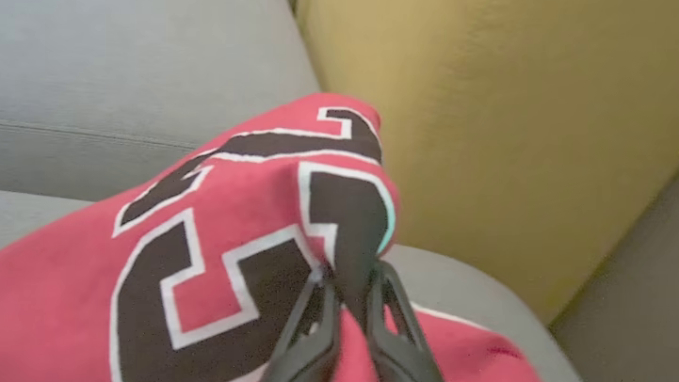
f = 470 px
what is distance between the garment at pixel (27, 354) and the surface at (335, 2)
Roughly 0.87 m.

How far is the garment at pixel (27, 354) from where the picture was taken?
Roughly 0.11 m.

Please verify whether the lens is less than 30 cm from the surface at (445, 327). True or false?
True.

